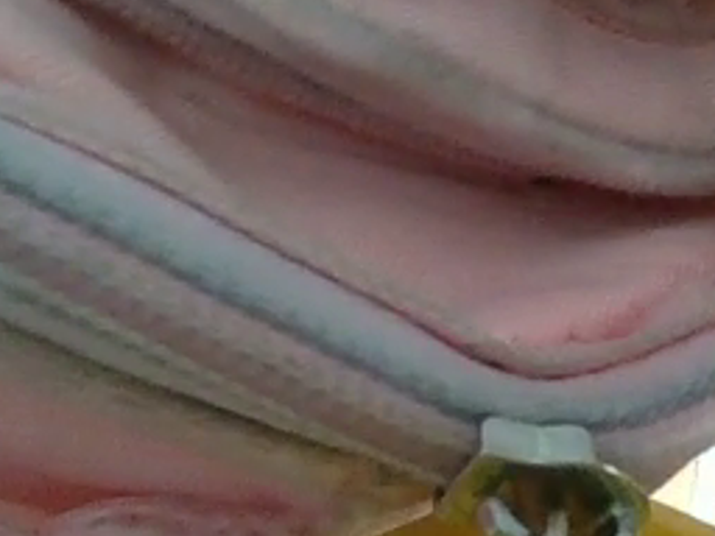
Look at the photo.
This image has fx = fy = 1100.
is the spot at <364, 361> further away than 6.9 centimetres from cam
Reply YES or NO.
YES
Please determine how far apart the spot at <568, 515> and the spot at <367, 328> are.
about 2.2 centimetres
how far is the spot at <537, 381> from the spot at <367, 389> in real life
about 1.4 centimetres
